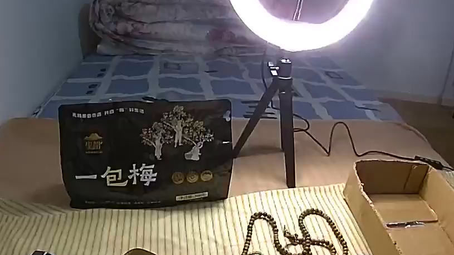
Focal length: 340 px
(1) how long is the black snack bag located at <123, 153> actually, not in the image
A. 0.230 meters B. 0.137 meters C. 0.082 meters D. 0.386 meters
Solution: A
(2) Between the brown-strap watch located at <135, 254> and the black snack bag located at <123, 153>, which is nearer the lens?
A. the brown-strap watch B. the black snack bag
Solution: A
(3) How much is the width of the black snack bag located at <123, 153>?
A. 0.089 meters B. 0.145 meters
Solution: B
